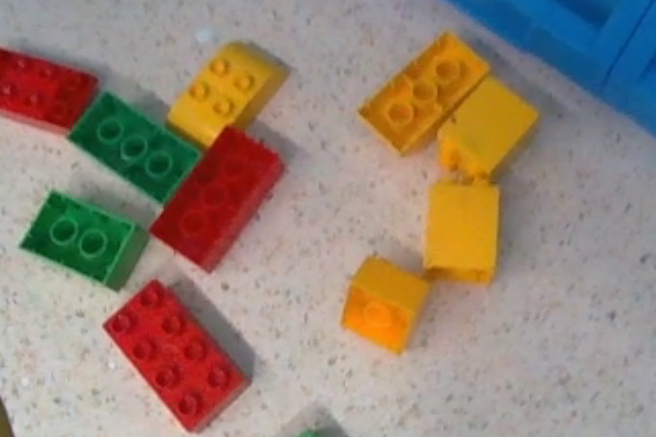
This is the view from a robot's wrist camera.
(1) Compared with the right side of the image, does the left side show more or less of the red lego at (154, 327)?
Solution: more
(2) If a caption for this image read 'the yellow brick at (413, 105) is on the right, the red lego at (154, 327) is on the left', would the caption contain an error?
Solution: no
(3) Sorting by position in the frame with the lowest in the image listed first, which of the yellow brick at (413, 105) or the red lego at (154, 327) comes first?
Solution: the red lego
